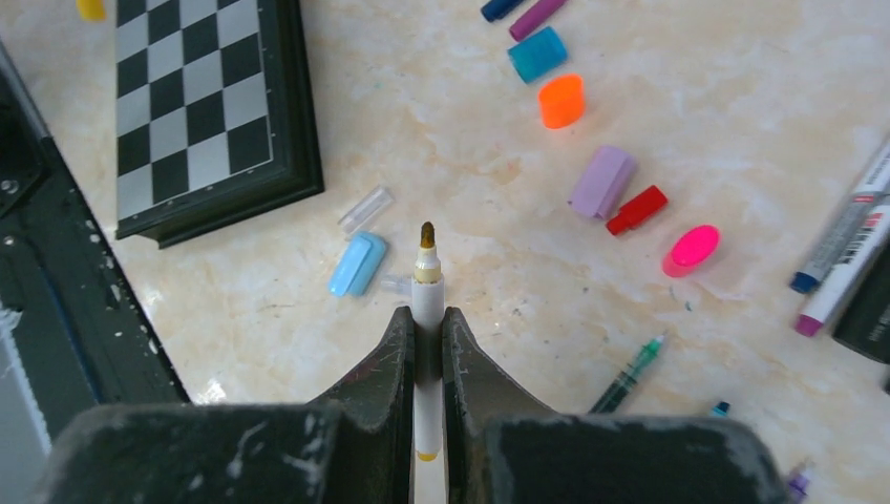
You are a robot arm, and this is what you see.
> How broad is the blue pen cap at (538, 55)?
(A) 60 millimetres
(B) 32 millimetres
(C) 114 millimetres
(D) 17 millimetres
(B)
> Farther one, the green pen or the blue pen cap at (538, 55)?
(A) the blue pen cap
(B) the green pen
(A)
